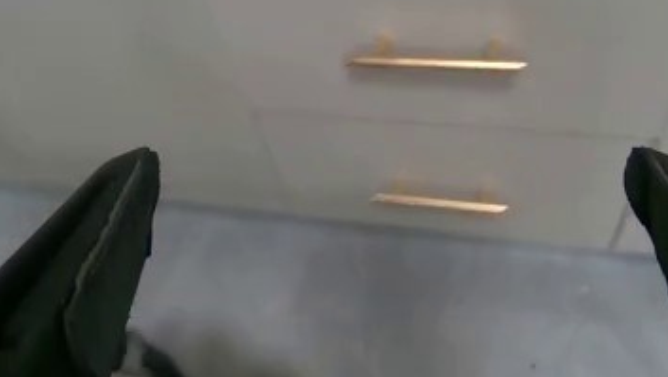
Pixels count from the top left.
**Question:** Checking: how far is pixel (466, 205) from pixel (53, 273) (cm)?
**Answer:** 68.7 cm

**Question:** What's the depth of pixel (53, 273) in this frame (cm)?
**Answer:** 9.1 cm

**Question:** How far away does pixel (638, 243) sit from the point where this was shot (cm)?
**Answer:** 76.5 cm

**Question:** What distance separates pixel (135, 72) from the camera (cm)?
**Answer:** 68.5 cm

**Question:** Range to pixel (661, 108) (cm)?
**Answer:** 56.1 cm

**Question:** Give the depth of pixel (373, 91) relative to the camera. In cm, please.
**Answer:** 62.3 cm

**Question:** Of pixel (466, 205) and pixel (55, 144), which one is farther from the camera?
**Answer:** Pixel (55, 144)

